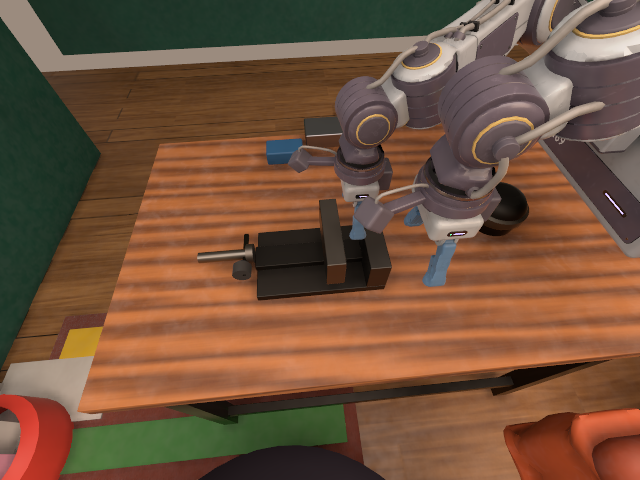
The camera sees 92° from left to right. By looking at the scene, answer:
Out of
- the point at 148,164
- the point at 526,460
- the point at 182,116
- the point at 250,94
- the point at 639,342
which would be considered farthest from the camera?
the point at 250,94

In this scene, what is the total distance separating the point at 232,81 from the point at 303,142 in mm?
2167

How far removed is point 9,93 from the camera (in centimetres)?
148.9

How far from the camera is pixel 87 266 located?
1.630 metres

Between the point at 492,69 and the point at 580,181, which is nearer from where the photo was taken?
the point at 492,69

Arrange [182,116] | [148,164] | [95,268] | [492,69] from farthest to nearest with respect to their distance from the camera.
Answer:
[182,116] → [148,164] → [95,268] → [492,69]

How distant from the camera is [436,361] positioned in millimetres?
560

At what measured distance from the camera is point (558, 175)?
825mm

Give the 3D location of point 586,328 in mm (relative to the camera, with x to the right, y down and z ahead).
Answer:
(508, 169, 591)

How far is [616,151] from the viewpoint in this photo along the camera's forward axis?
43.9 centimetres

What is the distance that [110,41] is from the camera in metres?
2.900

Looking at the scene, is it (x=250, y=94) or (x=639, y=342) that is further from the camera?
(x=250, y=94)

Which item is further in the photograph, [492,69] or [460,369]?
[460,369]

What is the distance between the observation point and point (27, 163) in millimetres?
1555

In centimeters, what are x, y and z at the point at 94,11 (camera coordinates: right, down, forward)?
(-196.4, -199.1, 270.4)

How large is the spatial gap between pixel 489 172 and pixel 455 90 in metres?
0.069

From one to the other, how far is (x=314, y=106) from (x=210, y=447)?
2.257 meters

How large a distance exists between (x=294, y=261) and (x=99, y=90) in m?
2.963

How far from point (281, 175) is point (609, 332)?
779mm

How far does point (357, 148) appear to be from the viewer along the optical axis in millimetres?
373

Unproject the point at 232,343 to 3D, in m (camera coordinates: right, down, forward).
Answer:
(-0.164, 0.194, 0.582)

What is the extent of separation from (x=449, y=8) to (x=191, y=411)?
373.7cm

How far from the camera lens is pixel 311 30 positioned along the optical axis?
2.983m
